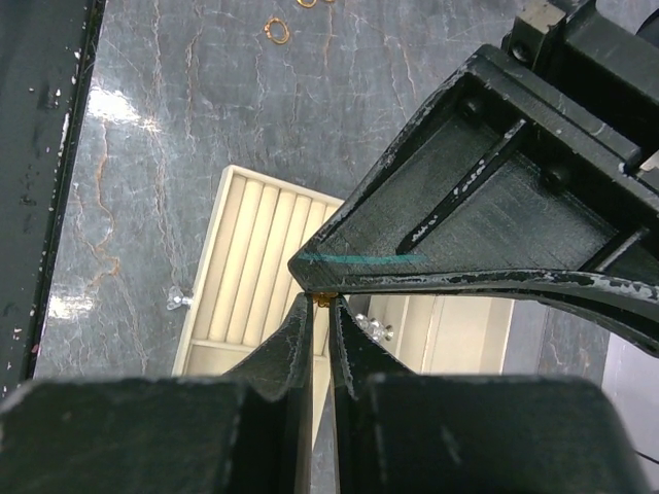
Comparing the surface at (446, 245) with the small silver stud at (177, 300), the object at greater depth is the small silver stud at (177, 300).
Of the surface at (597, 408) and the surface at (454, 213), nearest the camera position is the surface at (597, 408).
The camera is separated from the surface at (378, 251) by 12.6 centimeters.
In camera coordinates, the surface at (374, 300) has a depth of 40.0 centimeters.
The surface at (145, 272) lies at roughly 32.2 centimeters from the camera.
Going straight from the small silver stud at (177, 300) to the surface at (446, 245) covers 26.3 centimeters.
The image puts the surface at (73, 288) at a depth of 30.1 centimeters.
